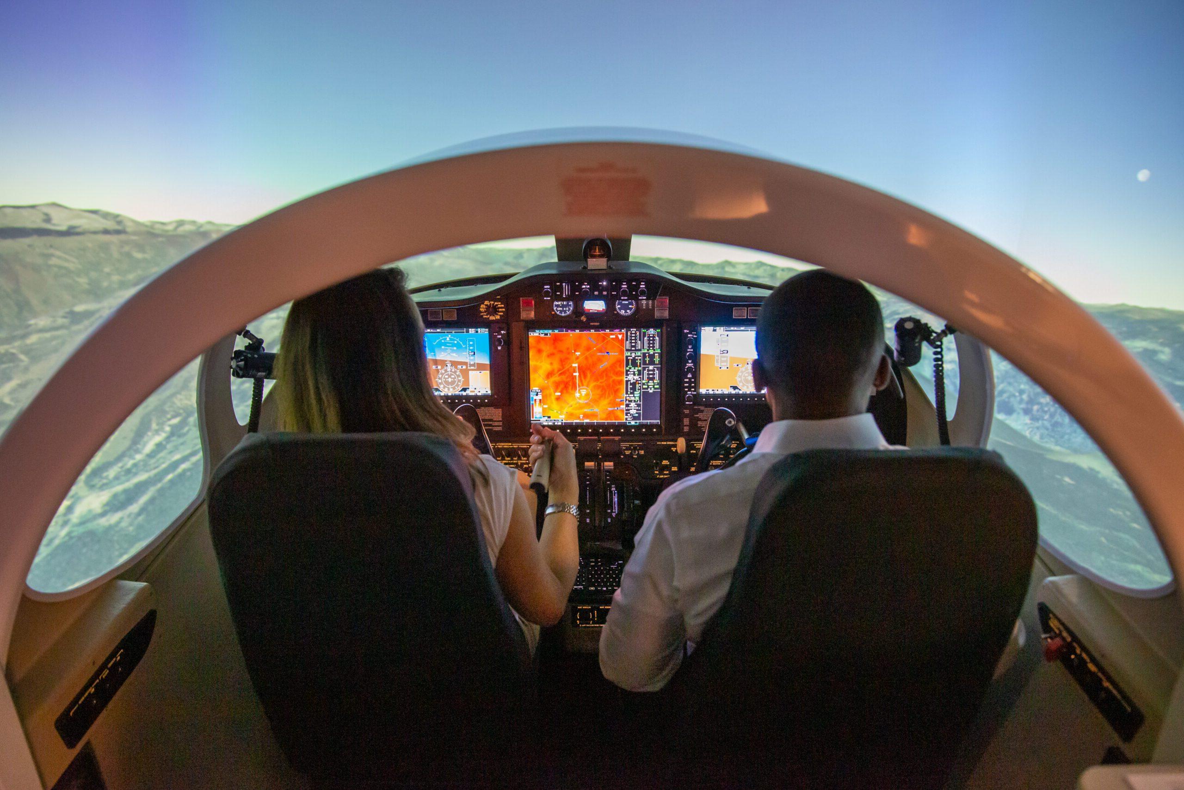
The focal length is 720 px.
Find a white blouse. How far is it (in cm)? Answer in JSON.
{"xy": [497, 517], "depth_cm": 113.2}
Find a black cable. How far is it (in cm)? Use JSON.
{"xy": [940, 382], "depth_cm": 177.2}
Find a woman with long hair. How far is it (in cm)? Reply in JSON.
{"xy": [393, 393], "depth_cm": 110.0}
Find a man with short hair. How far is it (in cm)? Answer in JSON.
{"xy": [718, 503], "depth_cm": 105.4}
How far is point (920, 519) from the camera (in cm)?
85.9
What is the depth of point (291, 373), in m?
1.091
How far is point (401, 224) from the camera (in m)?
0.698
